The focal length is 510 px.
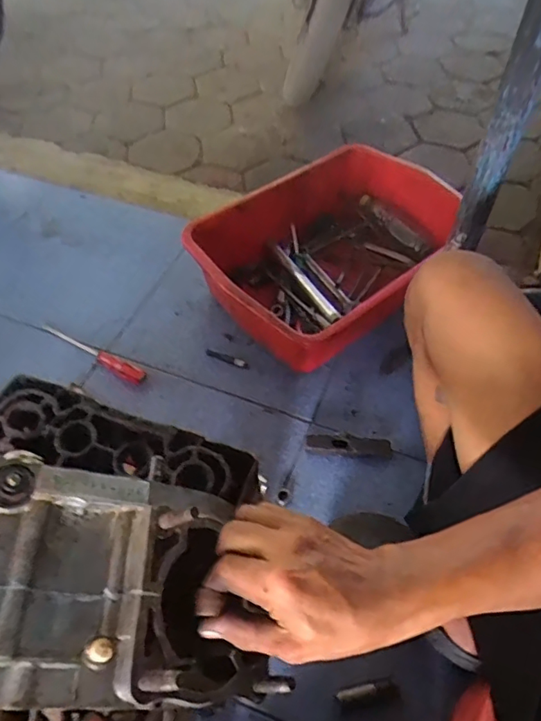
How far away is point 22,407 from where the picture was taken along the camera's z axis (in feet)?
1.831

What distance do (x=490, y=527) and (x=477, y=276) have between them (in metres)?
0.270

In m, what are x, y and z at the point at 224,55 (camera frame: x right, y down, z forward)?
(-0.152, -1.010, 1.703)

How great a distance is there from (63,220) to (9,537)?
1003mm

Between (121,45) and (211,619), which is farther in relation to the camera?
(121,45)

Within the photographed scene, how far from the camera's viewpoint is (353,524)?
2.236 ft

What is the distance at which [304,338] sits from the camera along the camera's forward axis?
0.779 meters

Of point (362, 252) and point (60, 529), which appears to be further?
point (362, 252)

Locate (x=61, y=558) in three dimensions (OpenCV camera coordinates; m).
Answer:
(-0.130, 0.123, 0.320)

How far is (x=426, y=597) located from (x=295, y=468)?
497 mm

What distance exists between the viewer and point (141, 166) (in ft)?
4.406

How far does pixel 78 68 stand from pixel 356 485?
1661 mm

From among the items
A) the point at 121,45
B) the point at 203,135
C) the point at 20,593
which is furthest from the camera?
the point at 121,45

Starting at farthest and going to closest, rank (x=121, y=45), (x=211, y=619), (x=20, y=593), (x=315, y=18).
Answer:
(x=121, y=45)
(x=315, y=18)
(x=211, y=619)
(x=20, y=593)

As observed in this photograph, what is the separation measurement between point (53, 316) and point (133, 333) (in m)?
0.163

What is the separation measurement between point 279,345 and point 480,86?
144.1cm

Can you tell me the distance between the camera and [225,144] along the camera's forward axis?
1.480 meters

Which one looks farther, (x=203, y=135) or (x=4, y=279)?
(x=203, y=135)

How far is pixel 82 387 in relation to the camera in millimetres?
897

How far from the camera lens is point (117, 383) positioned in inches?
35.62

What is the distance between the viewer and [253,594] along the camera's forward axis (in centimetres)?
30.0

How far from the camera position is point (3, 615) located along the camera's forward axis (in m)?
0.287

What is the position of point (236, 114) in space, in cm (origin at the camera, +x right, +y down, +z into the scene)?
(-9.8, -71.3, 149.1)
